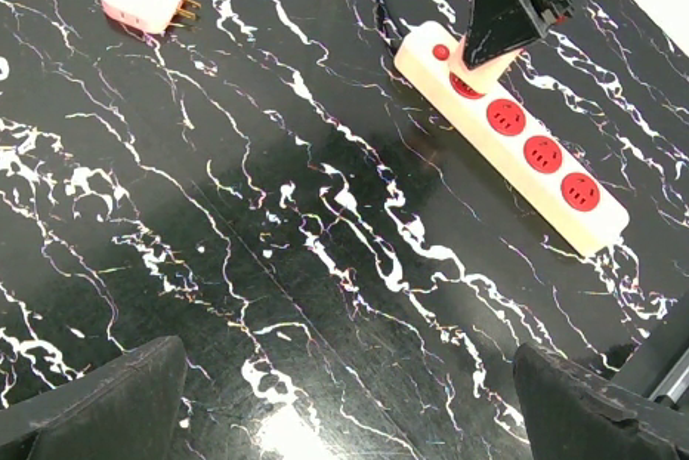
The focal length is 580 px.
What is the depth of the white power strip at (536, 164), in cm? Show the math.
True size ≈ 25.0 cm
Edges: (407, 35), (614, 242)
Apparent size = √((614 - 407)² + (242 - 35)²) = 293 px
Distance from the camera = focal length · true size / apparent size = 580 · 25.0 / 293 = 49.5 cm
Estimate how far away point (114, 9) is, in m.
0.457
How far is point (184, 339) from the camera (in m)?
0.404
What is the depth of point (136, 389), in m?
0.118
